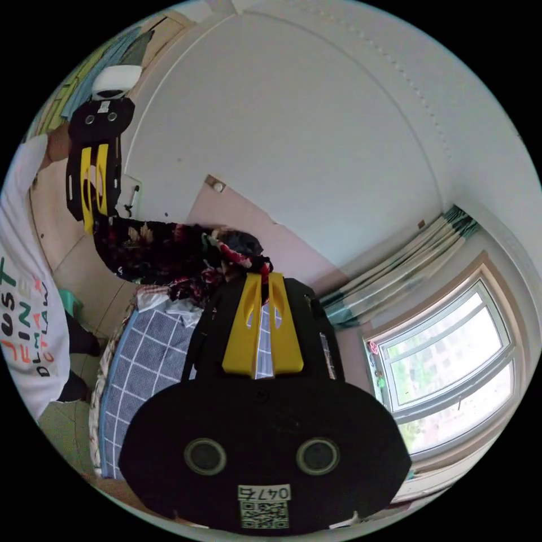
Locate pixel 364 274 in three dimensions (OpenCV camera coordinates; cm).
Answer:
(101.1, -0.7, 159.6)

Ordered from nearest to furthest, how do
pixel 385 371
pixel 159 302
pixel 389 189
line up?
pixel 159 302 < pixel 389 189 < pixel 385 371

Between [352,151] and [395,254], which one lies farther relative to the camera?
[395,254]

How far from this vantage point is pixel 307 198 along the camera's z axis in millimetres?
1125

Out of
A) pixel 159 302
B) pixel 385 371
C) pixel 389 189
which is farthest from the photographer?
pixel 385 371

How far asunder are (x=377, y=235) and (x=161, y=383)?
1.994 metres

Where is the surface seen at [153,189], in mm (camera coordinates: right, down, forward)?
(-1008, -712, 1000)

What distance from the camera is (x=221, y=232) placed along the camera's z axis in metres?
1.257

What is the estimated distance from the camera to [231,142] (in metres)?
0.828

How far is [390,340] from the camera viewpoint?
1374 mm

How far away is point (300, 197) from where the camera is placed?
1.122m

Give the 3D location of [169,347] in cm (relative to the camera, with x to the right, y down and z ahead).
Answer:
(-57.2, 39.8, 70.7)

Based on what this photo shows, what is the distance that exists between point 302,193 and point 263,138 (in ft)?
1.599

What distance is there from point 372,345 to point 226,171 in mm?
2055

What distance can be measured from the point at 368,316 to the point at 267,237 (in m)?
1.344

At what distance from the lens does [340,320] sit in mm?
1697

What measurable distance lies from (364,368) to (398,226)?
56.73 inches

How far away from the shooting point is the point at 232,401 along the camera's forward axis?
0.139ft

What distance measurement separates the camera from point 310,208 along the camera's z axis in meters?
1.180

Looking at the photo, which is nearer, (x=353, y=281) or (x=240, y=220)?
(x=240, y=220)

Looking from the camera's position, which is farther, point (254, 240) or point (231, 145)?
point (254, 240)

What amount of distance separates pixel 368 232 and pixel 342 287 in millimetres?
679

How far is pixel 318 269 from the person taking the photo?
64.74 inches
